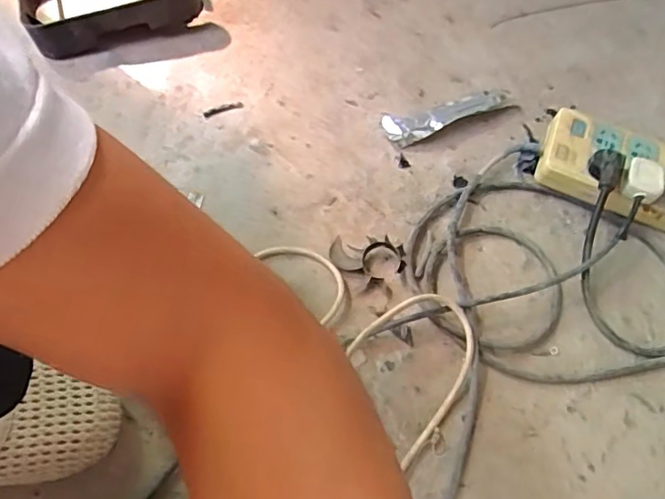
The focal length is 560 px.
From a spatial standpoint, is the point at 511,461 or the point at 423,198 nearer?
the point at 511,461

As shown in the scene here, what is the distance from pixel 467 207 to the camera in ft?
2.06

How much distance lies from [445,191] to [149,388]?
0.52 metres

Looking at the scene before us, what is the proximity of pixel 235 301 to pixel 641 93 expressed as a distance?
730mm

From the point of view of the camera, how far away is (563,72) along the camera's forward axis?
2.454 ft

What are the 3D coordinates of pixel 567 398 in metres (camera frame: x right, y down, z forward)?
(0.221, 0.140, 0.532)

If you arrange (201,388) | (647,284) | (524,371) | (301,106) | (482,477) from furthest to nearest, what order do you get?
(301,106), (647,284), (524,371), (482,477), (201,388)

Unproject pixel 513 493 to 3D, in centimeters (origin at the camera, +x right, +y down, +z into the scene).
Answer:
(15.7, 21.2, 48.9)

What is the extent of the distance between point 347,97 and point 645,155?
35.1 cm

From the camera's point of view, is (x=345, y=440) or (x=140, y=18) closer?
(x=345, y=440)

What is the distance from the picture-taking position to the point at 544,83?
0.73 meters

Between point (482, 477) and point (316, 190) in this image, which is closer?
point (482, 477)

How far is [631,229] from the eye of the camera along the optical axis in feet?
2.03

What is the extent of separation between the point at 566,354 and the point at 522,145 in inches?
9.79

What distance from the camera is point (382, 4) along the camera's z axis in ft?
2.62

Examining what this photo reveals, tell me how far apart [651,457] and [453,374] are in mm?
187

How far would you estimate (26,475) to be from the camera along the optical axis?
0.45 m

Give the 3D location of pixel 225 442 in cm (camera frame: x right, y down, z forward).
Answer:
(-3.3, 5.9, 17.4)

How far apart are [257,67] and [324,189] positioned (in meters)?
0.20

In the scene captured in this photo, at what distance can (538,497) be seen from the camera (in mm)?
488

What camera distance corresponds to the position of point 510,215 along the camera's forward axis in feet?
2.09

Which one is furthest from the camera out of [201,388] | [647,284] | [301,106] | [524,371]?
[301,106]

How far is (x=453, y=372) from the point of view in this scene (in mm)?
536
